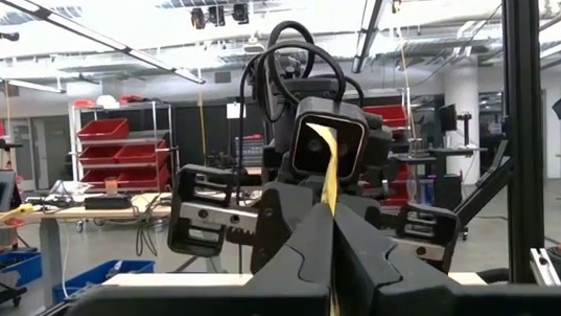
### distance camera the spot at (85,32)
~385.8 centimetres

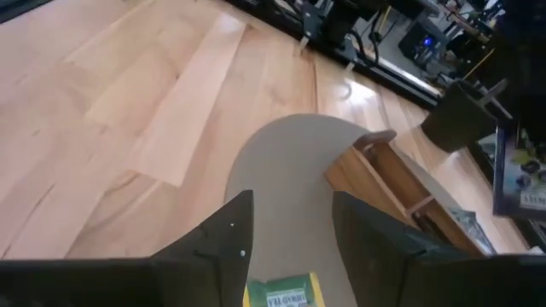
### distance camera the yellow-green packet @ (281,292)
~19.4 centimetres

